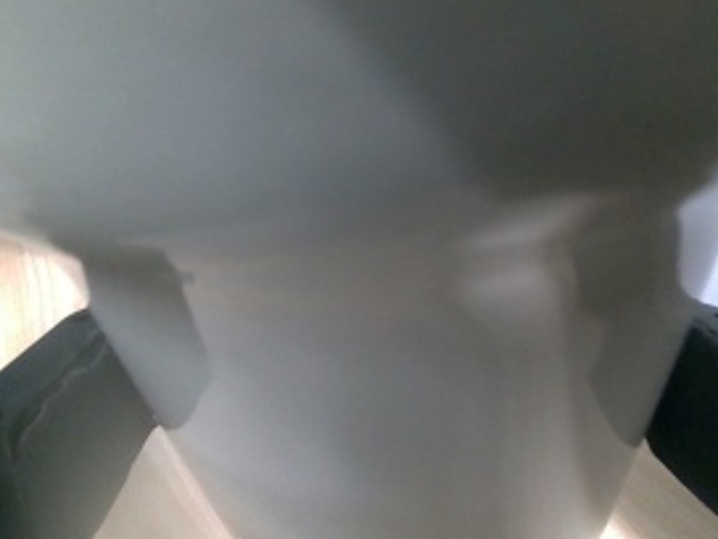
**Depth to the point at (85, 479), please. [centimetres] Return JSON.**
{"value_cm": 7.3}

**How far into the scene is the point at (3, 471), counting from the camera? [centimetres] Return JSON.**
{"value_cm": 6.1}

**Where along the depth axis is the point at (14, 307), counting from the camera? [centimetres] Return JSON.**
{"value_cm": 25.8}

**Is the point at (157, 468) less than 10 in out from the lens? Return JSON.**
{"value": true}

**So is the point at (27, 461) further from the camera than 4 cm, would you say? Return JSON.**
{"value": true}

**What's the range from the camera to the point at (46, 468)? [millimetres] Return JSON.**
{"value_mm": 66}

